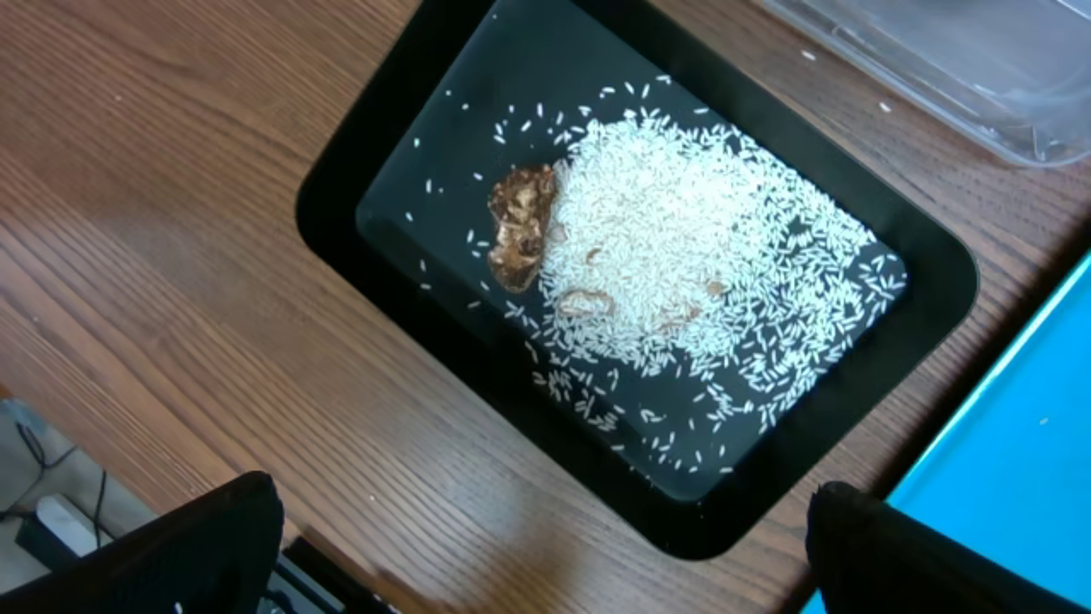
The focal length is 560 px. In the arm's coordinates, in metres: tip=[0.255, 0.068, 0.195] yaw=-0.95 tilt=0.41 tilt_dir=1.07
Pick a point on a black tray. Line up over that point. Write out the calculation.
Black tray: pixel (437, 99)
Spot straight below the gripper: (615, 340)
Gap right in the image ≈ -0.096 m
Gap up in the image ≈ 0.125 m
Image right, in the arm's axes = (cos(yaw), sin(yaw)) = (cos(-0.95), sin(-0.95)) = (0.582, -0.813)
Image up, in the arm's axes = (-sin(yaw), cos(yaw)) = (0.813, 0.582)
Move = gap right × image right + gap up × image up = -0.096 × (0.582, -0.813) + 0.125 × (0.813, 0.582) = (0.046, 0.151) m
New position = tip + move = (0.255, 0.068) + (0.046, 0.151) = (0.301, 0.219) m
Distance to move = √(0.046² + 0.151²) = 0.158 m
Lined up before the move (within 0.02 m)? 0.158 ≥ 0.02, so no
